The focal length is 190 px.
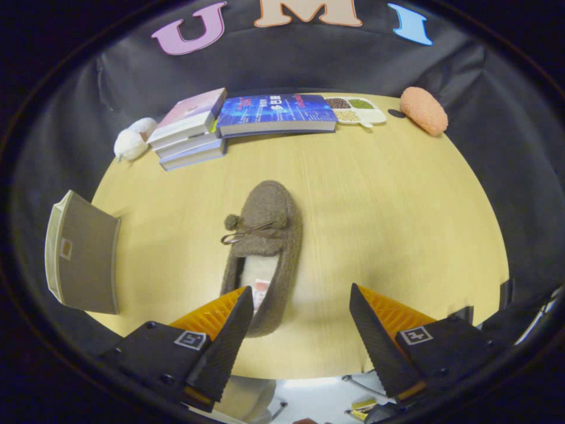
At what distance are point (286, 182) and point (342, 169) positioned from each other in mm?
109

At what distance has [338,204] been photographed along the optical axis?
0.305 m

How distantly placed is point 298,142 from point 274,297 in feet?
1.138

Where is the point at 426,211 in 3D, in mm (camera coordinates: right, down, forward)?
(255, -5, 274)

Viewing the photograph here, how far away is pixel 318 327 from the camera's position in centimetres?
21.4

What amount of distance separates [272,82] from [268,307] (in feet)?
2.537

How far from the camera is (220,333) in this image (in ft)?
0.252

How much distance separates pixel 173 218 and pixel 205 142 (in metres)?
0.191

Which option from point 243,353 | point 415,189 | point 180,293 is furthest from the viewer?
point 415,189

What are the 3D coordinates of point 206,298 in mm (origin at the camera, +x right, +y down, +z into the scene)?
(-121, 150, 255)

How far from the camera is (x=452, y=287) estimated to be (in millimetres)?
198

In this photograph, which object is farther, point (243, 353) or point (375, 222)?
point (375, 222)

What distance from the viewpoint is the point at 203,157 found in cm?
39.2

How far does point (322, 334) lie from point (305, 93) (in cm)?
81.6

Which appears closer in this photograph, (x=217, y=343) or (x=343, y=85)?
(x=217, y=343)

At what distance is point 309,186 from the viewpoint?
0.331m

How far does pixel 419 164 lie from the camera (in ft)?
1.081

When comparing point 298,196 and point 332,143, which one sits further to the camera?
point 332,143

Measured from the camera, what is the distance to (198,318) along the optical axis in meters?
0.089

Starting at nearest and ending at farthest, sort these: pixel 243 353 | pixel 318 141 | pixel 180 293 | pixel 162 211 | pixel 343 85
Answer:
pixel 243 353 < pixel 180 293 < pixel 162 211 < pixel 318 141 < pixel 343 85

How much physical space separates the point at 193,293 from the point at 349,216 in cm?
28.9

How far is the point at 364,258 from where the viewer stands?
0.836ft

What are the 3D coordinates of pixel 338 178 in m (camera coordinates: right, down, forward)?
(0.099, -0.071, 0.333)
